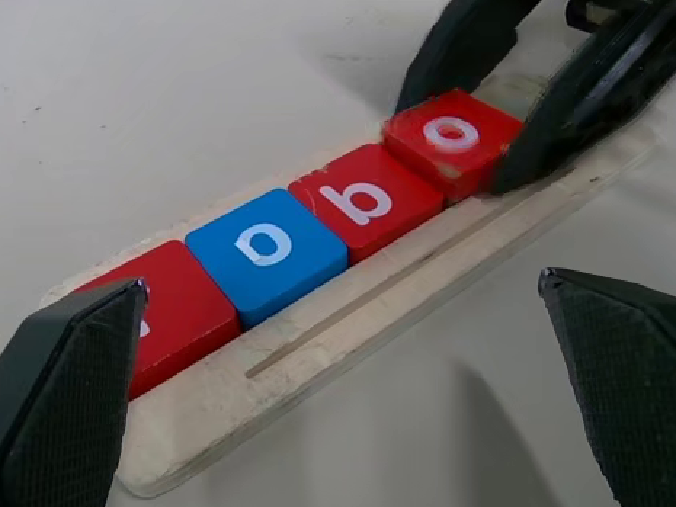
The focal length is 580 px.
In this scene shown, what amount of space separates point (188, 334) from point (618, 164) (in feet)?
0.419

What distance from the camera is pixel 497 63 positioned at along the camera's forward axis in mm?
193

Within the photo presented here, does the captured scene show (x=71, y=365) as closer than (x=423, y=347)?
Yes

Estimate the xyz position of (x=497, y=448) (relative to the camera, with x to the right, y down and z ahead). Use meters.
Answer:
(0.031, 0.038, 0.114)

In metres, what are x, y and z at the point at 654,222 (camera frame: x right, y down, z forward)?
(0.082, -0.008, 0.156)

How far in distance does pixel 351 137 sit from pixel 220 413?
102mm

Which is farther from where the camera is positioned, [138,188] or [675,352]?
[138,188]

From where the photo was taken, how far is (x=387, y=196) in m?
0.153

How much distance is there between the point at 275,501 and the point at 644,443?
63 millimetres

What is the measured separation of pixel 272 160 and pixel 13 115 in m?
0.101

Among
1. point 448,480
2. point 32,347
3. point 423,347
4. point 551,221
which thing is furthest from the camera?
point 551,221

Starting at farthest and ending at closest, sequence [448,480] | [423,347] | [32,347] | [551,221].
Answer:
[551,221]
[423,347]
[448,480]
[32,347]

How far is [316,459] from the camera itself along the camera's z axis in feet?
0.367

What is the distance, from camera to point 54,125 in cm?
19.5

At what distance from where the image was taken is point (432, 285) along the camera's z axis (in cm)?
14.0

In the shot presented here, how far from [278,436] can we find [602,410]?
0.196 feet

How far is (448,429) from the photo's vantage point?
0.116 meters

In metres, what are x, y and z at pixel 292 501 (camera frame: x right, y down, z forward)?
(-0.008, 0.046, 0.106)

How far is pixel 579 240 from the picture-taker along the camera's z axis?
0.500 ft

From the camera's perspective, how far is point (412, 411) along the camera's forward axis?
11.9 cm

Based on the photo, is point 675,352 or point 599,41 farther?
point 599,41

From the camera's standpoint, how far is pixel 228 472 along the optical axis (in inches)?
4.32

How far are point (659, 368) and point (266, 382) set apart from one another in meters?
0.073
